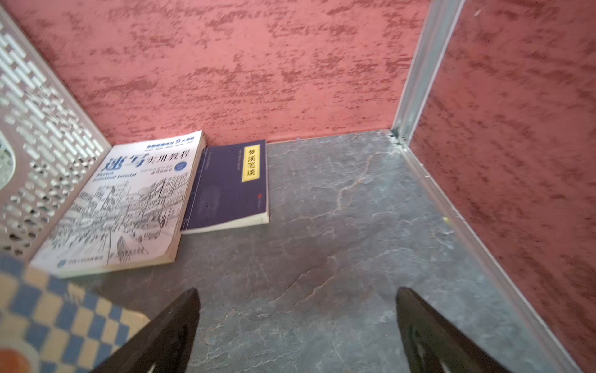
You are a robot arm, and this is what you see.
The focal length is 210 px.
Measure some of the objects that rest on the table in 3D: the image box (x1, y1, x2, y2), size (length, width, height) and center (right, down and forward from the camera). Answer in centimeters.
dark blue book: [181, 140, 269, 234], [17.4, 12.6, 1.6], [-11.6, -0.9, 36.1] cm

